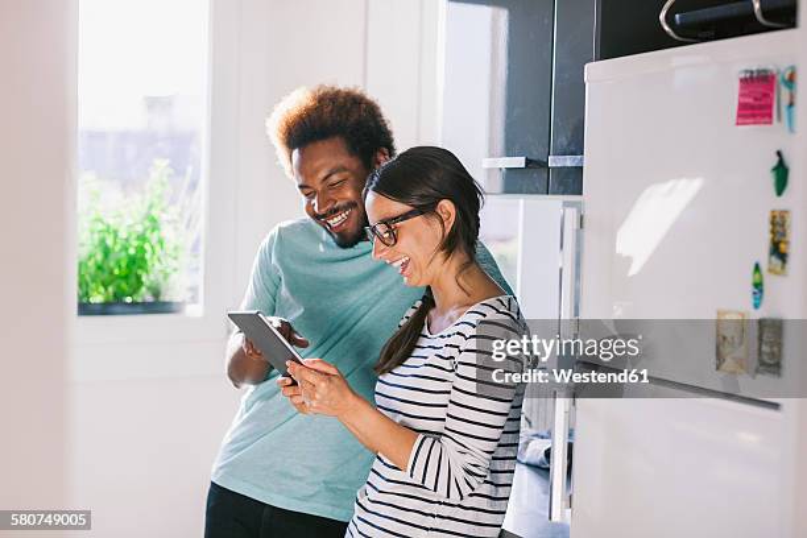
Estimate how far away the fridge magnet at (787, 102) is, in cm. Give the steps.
Edges: (788, 66), (788, 131)
Actual span ≈ 8.4 cm
Apparent span = 131 - 66 = 65 px
Focal length ≈ 990 px
Depth = focal length · actual span / apparent span = 990 · 8.4 / 65 = 127.9 cm
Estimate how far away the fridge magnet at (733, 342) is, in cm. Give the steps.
Edges: (731, 310), (731, 373)
Actual span ≈ 8.8 cm
Apparent span = 373 - 310 = 63 px
Depth = focal length · actual span / apparent span = 990 · 8.8 / 63 = 138.3 cm
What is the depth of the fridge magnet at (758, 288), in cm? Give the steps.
Edges: (758, 261), (757, 309)
Actual span ≈ 6.4 cm
Apparent span = √((758 - 757)² + (309 - 261)²) = 48 px
Depth = focal length · actual span / apparent span = 990 · 6.4 / 48 = 132.0 cm
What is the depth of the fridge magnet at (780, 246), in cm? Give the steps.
Edges: (780, 209), (778, 275)
Actual span ≈ 8.6 cm
Apparent span = √((780 - 778)² + (275 - 209)²) = 66 px
Depth = focal length · actual span / apparent span = 990 · 8.6 / 66 = 129.0 cm
